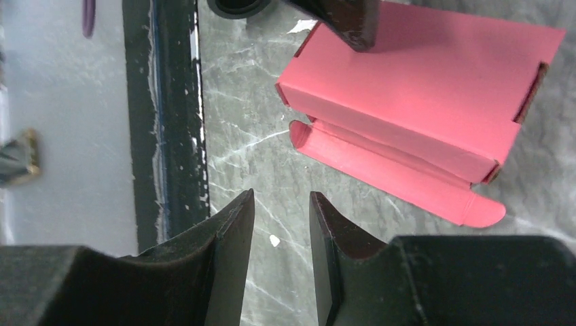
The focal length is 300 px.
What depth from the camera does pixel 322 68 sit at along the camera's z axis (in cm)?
17.7

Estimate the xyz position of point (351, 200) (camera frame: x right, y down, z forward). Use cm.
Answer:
(4.3, 2.9, 21.7)

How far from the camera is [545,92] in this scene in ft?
0.529

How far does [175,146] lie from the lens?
1.020 ft

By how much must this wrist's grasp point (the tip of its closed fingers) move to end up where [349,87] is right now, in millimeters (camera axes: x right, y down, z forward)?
(38, -60, 18)

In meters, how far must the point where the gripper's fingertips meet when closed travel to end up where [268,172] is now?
0.106

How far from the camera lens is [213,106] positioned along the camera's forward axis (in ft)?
0.934

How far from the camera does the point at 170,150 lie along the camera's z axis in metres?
0.315

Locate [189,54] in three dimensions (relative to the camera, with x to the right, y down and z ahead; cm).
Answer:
(-10.6, -11.0, 30.1)

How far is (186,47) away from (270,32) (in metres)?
0.104

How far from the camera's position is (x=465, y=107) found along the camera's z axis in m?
0.140

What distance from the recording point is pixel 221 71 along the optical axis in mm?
279

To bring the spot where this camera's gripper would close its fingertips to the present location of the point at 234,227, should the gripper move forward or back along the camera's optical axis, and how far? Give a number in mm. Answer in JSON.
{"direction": "back", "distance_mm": 54}

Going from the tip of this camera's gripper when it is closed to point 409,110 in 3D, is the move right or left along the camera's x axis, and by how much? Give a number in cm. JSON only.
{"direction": "right", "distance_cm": 6.6}

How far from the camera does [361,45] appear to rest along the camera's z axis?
163 mm

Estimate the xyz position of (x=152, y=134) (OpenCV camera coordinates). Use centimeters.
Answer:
(-15.5, -2.9, 32.4)

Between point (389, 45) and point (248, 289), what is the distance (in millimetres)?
227

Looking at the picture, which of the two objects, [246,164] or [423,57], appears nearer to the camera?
[423,57]

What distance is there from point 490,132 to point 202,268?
0.135m

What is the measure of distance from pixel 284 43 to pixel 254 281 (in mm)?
207

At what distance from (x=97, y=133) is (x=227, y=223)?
14.72 inches

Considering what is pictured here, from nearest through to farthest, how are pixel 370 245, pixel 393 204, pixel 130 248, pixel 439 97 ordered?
1. pixel 370 245
2. pixel 439 97
3. pixel 393 204
4. pixel 130 248

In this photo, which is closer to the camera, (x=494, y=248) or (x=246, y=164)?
(x=494, y=248)

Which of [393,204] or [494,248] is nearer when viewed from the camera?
[494,248]

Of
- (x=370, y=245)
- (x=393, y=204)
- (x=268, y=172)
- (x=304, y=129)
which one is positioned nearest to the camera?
(x=370, y=245)

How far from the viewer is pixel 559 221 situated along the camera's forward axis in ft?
0.521

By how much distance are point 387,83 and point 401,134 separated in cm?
2.9
